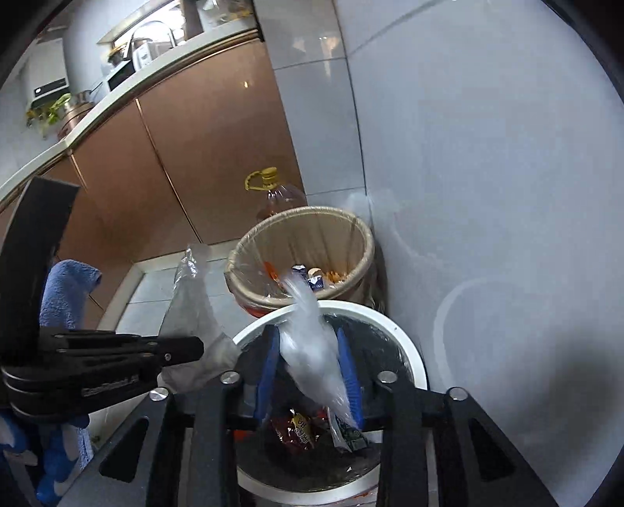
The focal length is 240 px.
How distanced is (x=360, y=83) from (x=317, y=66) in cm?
11.5

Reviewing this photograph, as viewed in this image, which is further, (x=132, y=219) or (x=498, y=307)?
(x=132, y=219)

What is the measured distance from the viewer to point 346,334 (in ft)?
0.365

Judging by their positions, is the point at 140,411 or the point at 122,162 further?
the point at 122,162

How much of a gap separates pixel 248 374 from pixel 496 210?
128 millimetres

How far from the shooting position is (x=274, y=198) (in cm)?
62.3

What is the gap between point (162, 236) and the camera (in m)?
0.841

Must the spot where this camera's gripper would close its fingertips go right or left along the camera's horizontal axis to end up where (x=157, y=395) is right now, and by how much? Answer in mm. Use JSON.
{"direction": "left", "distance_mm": 49}

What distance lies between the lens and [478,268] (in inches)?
4.43

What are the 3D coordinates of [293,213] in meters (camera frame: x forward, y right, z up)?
(0.542, -0.033, 0.133)

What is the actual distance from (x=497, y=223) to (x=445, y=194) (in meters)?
0.061

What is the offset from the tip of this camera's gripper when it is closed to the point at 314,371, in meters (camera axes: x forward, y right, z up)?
(-0.031, 0.002, -0.007)

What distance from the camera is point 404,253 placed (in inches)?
11.23

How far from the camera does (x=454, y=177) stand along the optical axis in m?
0.120

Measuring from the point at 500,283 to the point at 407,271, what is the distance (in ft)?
0.630

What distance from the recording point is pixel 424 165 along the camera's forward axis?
164 millimetres

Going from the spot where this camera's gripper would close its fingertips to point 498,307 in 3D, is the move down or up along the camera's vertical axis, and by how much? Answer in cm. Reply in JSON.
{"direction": "up", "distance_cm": 1.8}

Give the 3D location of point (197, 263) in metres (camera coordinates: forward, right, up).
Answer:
(0.177, -0.087, 0.006)

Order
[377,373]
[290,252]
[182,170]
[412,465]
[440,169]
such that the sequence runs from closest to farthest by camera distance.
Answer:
1. [412,465]
2. [377,373]
3. [440,169]
4. [290,252]
5. [182,170]

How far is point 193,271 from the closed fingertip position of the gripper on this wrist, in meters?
0.105

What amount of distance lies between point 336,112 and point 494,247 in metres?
0.434

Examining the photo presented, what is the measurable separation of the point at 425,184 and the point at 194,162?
0.698 metres

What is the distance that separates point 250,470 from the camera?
0.169 meters

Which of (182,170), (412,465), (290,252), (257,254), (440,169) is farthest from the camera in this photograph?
(182,170)

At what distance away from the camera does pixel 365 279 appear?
1.286 ft

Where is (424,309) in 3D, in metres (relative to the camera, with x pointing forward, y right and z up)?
(0.228, 0.123, -0.040)
